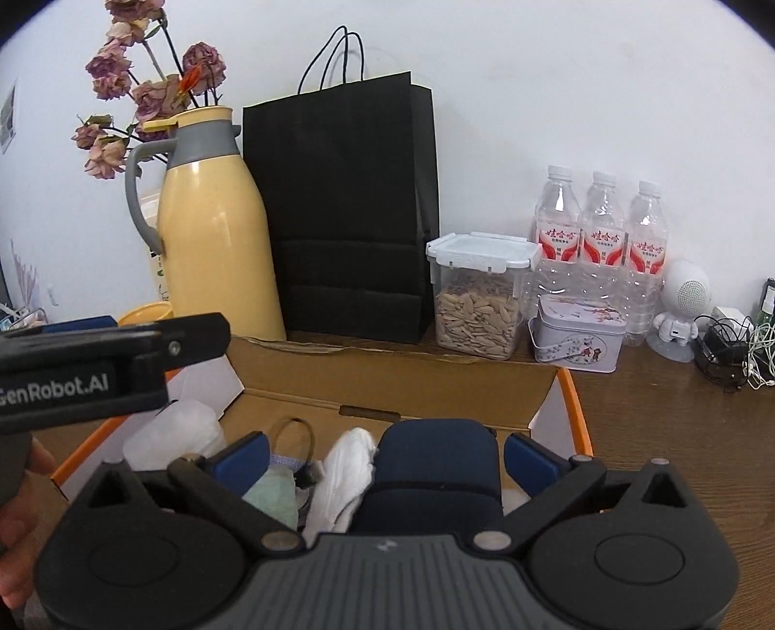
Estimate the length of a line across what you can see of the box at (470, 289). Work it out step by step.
Actual size ≈ 10.1 cm
Edges: (431, 280), (520, 301)
Size in the image = √((520 − 431)² + (301 − 280)²) = 91 px
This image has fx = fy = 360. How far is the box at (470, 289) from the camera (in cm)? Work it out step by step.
Distance = focal length × actual size ÷ size in the image = 360 × 10.1 ÷ 91 = 40.0 cm
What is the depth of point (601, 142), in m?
0.357
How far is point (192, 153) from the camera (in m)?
0.301
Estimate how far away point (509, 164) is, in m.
0.419
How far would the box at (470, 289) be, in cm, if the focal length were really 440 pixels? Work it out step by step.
Distance = focal length × actual size ÷ size in the image = 440 × 10.1 ÷ 91 = 48.8 cm
